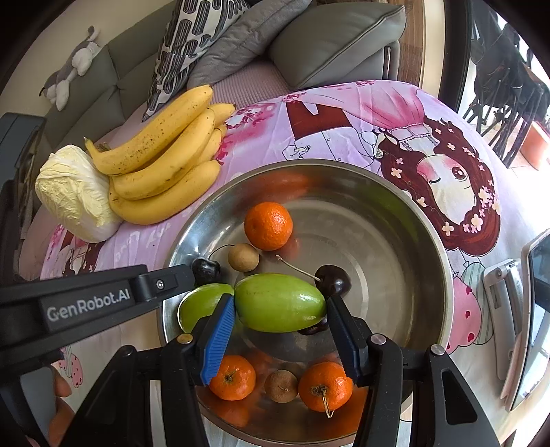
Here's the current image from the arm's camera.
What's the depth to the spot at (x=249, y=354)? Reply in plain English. Measured from the camera, the spot at (x=249, y=354) is 0.155 m away.
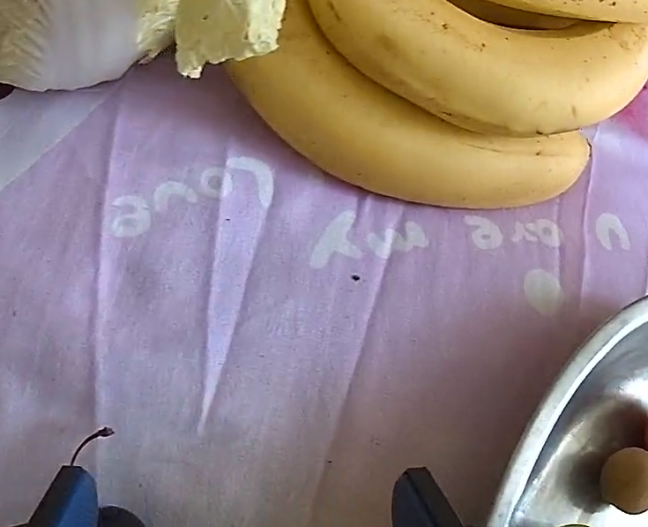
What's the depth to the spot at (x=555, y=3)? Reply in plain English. Measured from the camera, the spot at (x=555, y=3) is 0.152 m away.
